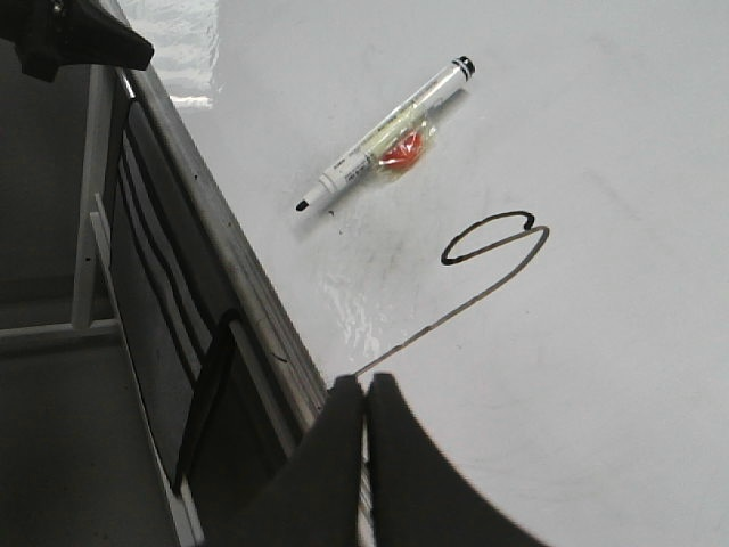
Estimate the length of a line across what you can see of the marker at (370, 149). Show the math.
Real size: about 13.7 cm
Edge pixels: (301, 210), (471, 61)
Size in pixels = sqrt((471 - 301)^2 + (210 - 61)^2) = 226 px
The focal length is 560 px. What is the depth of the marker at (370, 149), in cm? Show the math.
Distance = focal length * real size / size in pixels = 560 * 13.7 / 226 = 33.9 cm
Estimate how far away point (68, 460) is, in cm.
108.0
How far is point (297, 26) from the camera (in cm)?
46.6
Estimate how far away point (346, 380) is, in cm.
10.5
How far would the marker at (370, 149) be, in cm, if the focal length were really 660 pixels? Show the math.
Distance = focal length * real size / size in pixels = 660 * 13.7 / 226 = 40.0 cm
